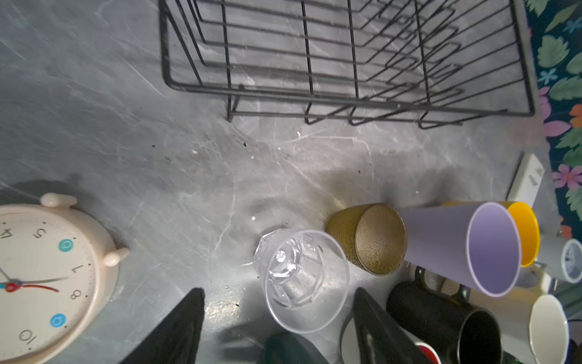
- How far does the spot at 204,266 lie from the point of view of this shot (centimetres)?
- About 23.8 centimetres.
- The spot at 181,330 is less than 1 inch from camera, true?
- Nope.
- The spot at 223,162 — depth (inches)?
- About 10.0 inches.
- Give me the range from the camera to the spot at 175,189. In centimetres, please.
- About 23.5 centimetres.
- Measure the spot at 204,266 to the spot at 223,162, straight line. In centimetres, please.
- About 11.7 centimetres.
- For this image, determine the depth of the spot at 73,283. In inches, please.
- About 7.0 inches.
